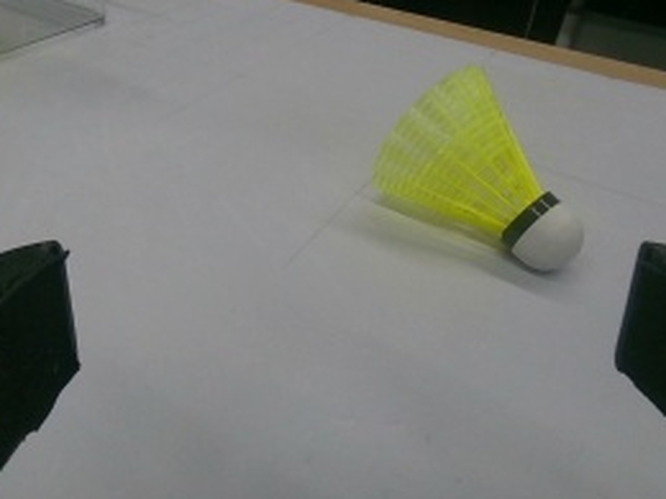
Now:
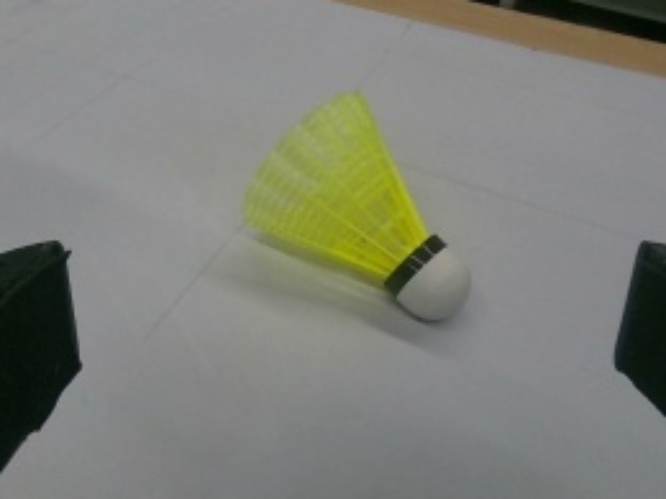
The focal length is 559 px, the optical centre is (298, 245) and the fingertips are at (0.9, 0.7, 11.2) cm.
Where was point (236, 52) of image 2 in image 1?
[338, 63]
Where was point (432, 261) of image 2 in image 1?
[548, 213]
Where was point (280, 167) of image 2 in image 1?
[418, 121]
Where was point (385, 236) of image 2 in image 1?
[506, 188]
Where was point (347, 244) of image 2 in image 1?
[469, 194]
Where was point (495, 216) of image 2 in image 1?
[590, 199]
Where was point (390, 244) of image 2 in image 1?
[510, 196]
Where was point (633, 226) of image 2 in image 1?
out of view
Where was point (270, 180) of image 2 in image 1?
[407, 132]
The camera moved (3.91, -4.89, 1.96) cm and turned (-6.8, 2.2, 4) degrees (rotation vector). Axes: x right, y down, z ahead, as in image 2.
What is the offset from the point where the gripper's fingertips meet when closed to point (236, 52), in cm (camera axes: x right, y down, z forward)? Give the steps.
Same point in image 1: (338, 63)
Lens distortion: small
Corrected for the turn = (338, 63) rotated by (6.8, -2.2, -4) degrees = (302, -15)
Shift in y = -15 - 52 = -67 px
Pixels from centre = -15 - 245 = -260 px
Depth = (focal length × move down - pixels from centre × move ahead) / shift = (559 × (-4.89) - (-260) × 1.96) / (-67) = (-2733.51 - (-509.6)) / (-67) = -2223.91 / (-67) = 33.2 cm
Right of the camera = (x - centre x) × depth / focal length = (236 - 298) × 33.2 / 559 = -3.7 cm
Down from the camera = (y - centre y) × depth / focal length = (52 - 245) × 33.2 / 559 = -11.5 cm
From the fingertips = (right, down, depth) - fingertips = (-3.7, -11.5, 33.2) - (0.9, 0.7, 11.2) = (-4.6, -12.2, 22.0) cm
Would closing now pinch that exact spot? no
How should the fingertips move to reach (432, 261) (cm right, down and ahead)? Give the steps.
Same point in image 1: (548, 213)
Lens distortion: small
Corrected for the turn = (548, 213) rotated by (6.8, -2.2, -4) degrees = (521, 130)
Shift in y = 130 - 261 = -131 px
Pixels from centre = 130 - 245 = -115 px
Depth = (focal length × move down - pixels from centre × move ahead) / shift = (559 × (-4.89) - (-115) × 1.96) / (-131) = (-2733.51 - (-225.4)) / (-131) = -2508.11 / (-131) = 19.1 cm
Right of the camera = (x - centre x) × depth / focal length = (432 - 298) × 19.1 / 559 = 4.6 cm
Down from the camera = (y - centre y) × depth / focal length = (261 - 245) × 19.1 / 559 = 0.5 cm
From the fingertips = (right, down, depth) - fingertips = (4.6, 0.5, 19.1) - (0.9, 0.7, 11.2) = (3.7, -0.2, 7.9) cm
Would closing now pinch that exact spot? no
